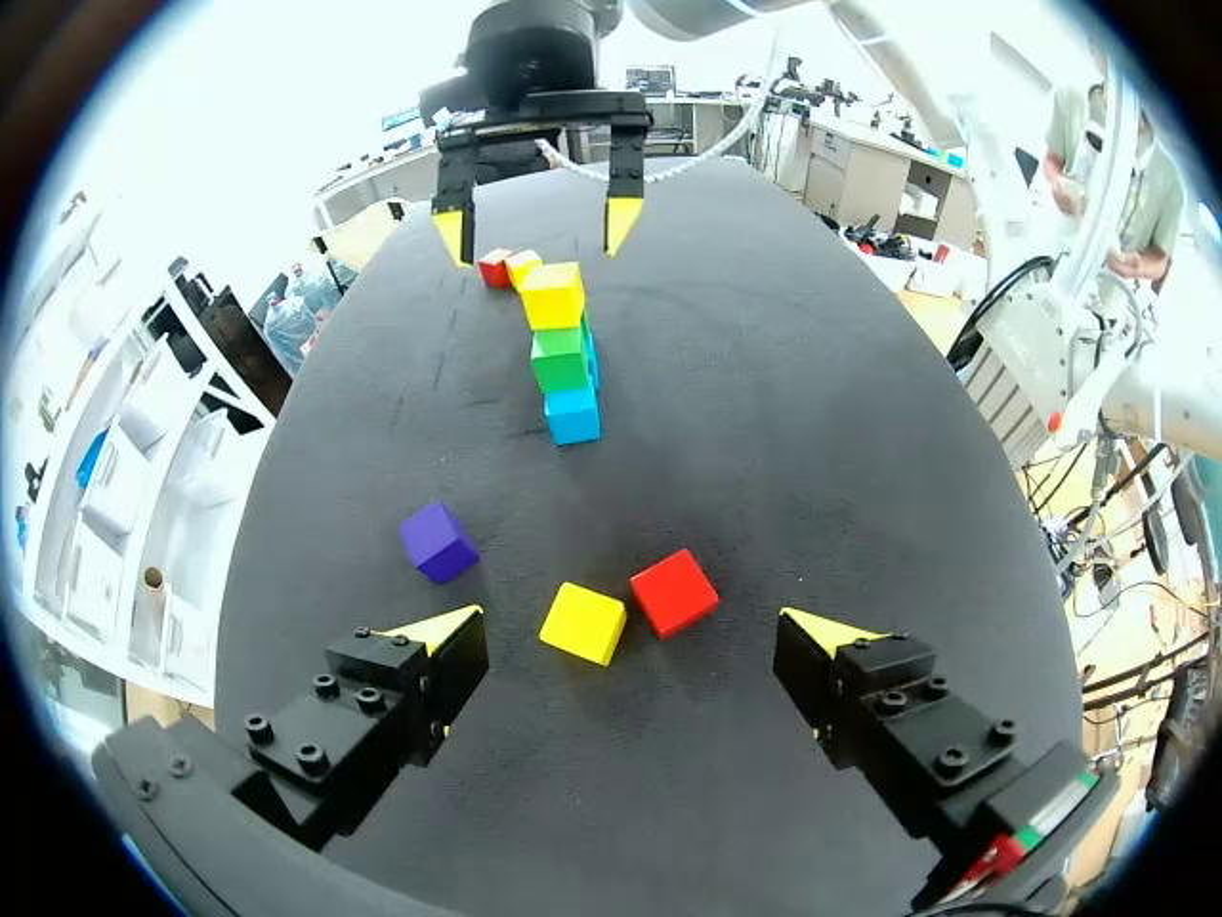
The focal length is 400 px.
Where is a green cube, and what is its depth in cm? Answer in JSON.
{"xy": [558, 352], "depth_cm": 22.0}
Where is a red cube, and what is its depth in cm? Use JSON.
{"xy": [673, 591], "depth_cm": 17.8}
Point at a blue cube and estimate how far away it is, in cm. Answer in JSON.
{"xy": [569, 411], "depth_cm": 23.7}
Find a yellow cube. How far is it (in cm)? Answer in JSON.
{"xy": [583, 625], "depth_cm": 17.1}
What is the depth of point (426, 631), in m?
0.08
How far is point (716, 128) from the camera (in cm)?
203.0
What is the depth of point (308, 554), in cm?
22.3
